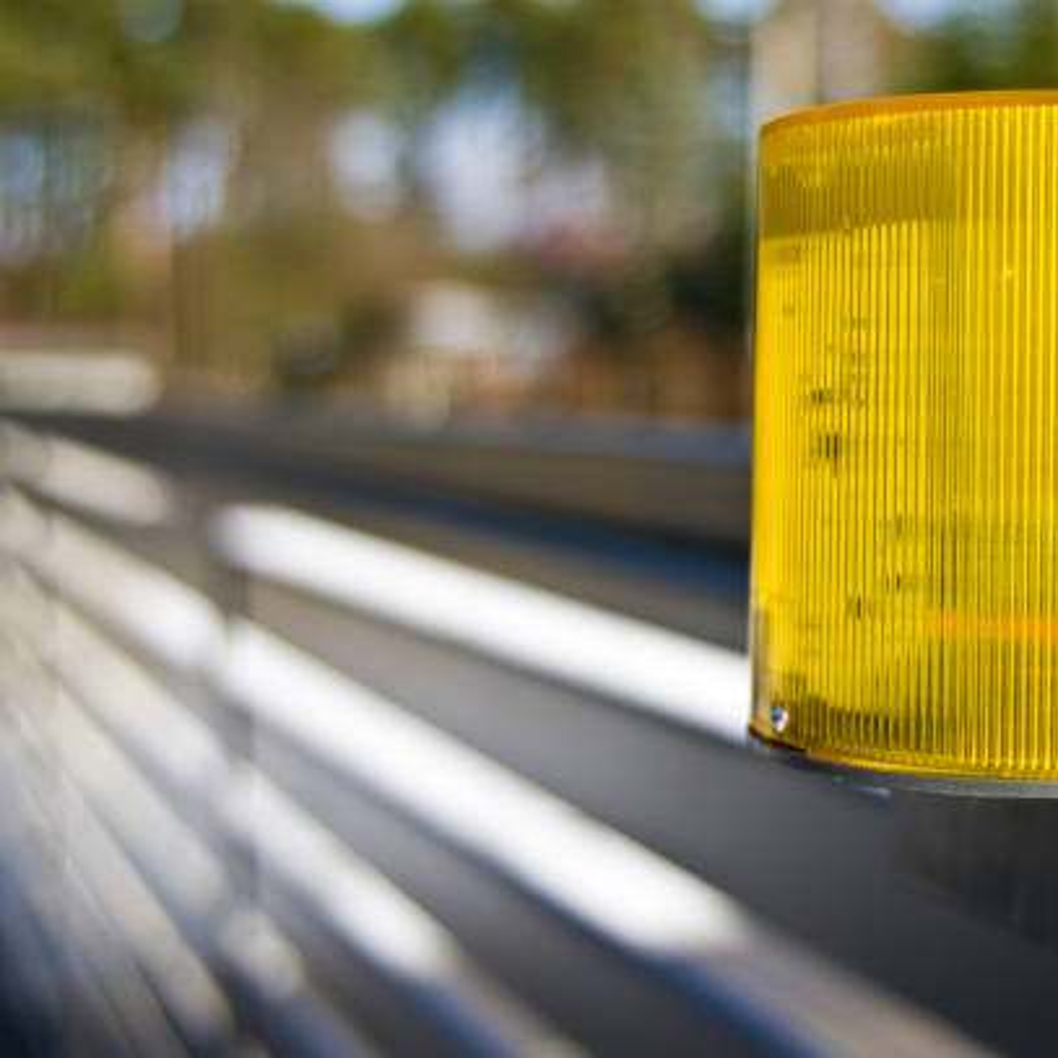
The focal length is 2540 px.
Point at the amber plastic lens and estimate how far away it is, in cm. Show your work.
Location: (991, 435)
Edges: (991, 97), (991, 773)
Span in pixels = 773 - 97 = 676 px
True span ~ 12.5 cm
Depth = focal length * true span / span in pixels = 2540 * 12.5 / 676 = 47.0 cm
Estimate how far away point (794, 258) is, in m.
0.494
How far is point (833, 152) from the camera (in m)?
0.484
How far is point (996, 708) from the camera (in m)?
0.470
